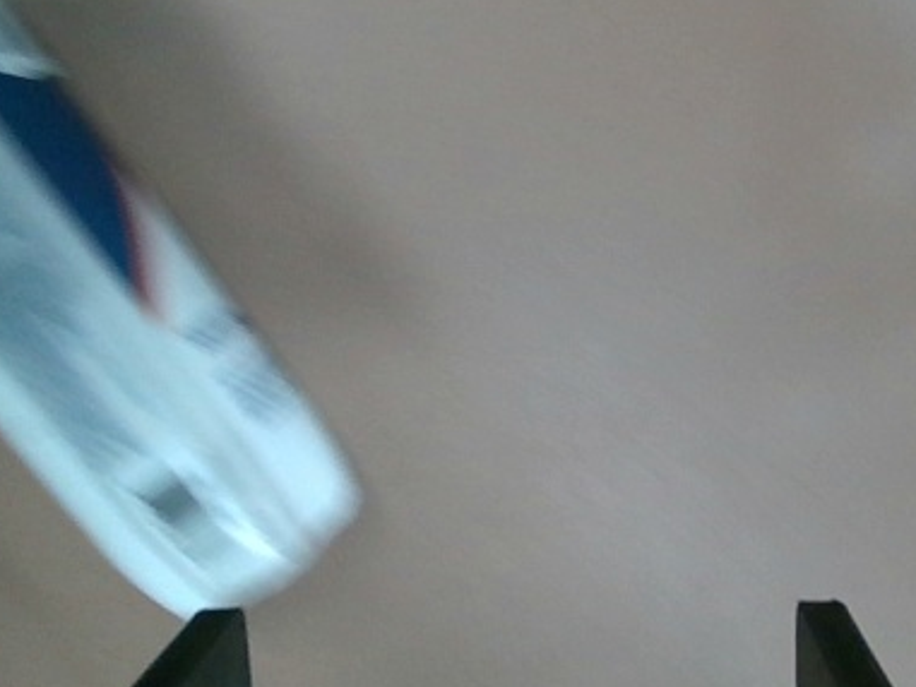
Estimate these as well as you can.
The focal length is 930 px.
Q: in the end effector's frame, how should the end effector translate to align with the can at (x=73, y=301)? Answer in a sentence.
Go 5.3 inches left and 1.6 inches up.

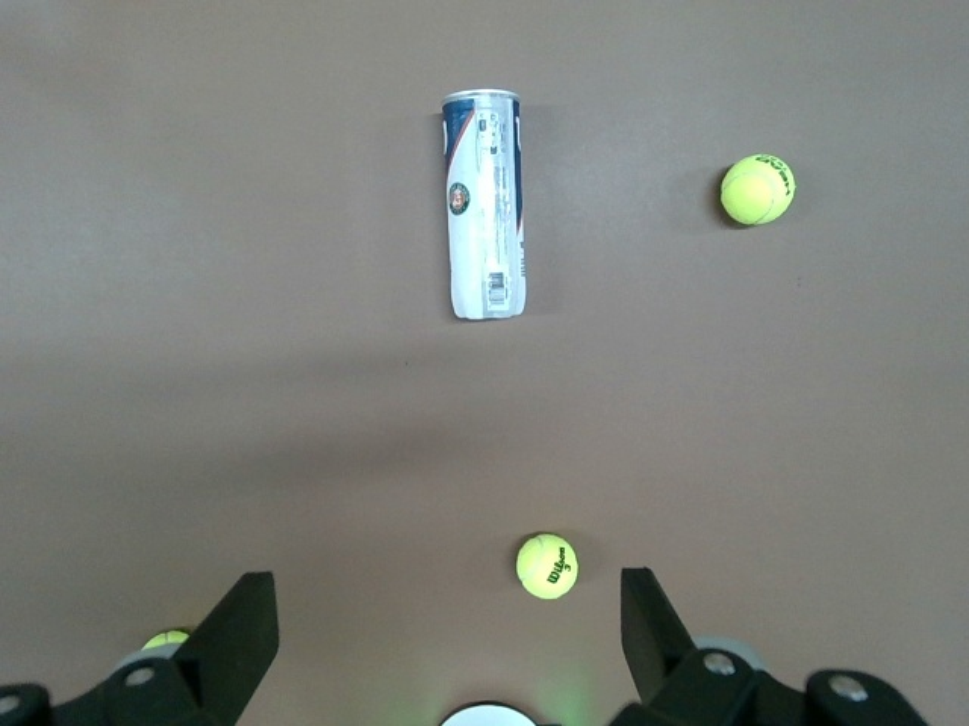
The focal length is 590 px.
Q: in the end effector's frame, how should the end effector translate to align with the can at (x=485, y=204)? Answer in a sentence.
Go 0.5 inches right and 6.4 inches up.

